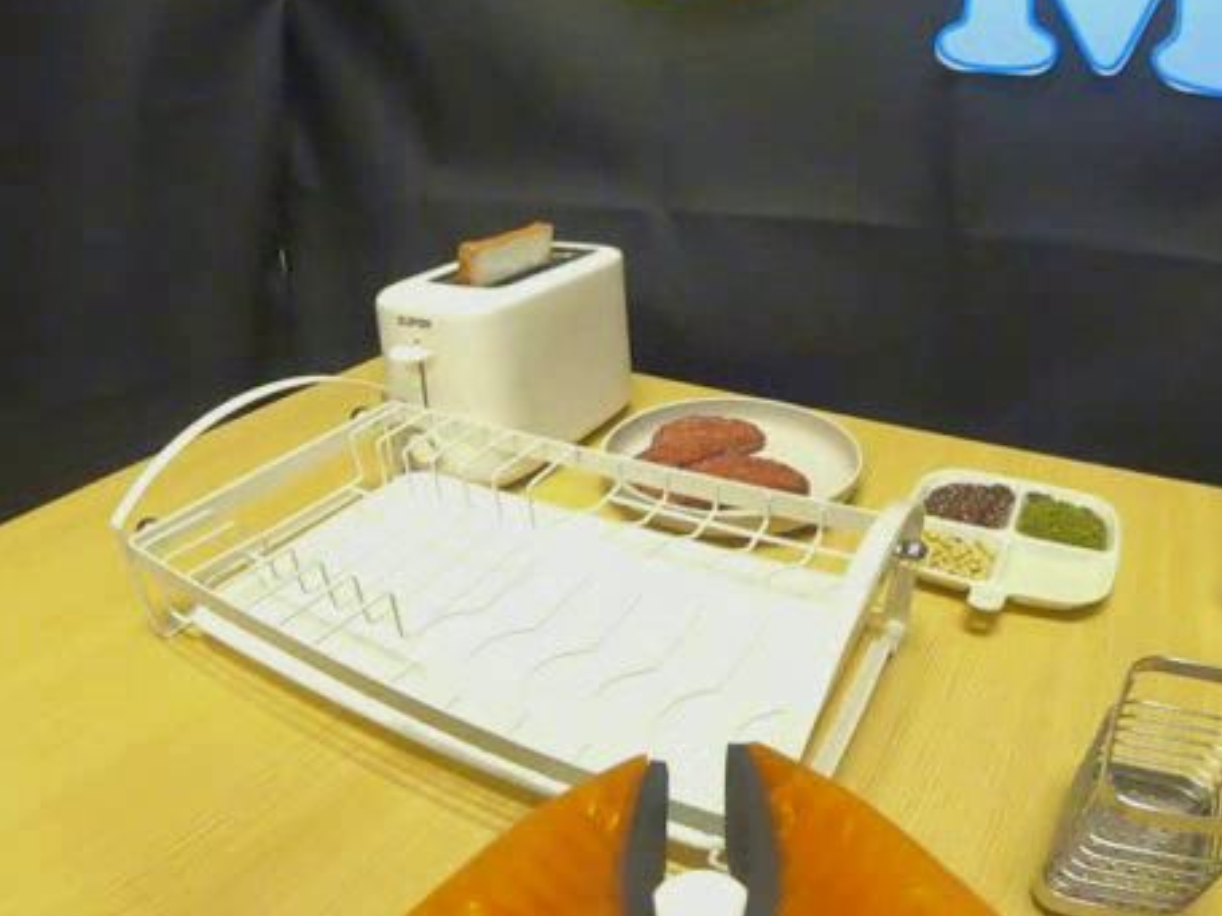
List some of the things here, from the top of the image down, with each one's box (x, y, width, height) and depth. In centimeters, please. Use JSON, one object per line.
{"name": "white toaster", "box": [376, 242, 255, 201], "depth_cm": 65.5}
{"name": "white plate", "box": [602, 395, 260, 137], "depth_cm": 74.0}
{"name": "white dish rack", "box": [115, 400, 806, 449], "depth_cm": 49.1}
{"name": "white divided tray", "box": [913, 467, 210, 145], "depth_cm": 54.2}

